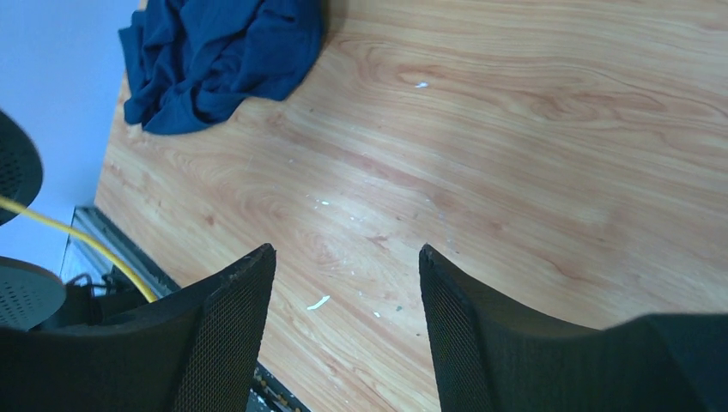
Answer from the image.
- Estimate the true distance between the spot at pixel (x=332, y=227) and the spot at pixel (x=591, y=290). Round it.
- 23 centimeters
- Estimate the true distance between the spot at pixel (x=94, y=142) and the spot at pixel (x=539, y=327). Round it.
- 86 centimeters
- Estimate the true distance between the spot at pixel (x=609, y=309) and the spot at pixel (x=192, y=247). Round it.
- 49 centimeters
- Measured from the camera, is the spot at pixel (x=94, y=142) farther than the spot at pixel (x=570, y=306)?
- yes
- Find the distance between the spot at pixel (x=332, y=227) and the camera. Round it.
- 39 centimeters
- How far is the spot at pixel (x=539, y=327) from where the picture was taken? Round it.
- 7 centimeters
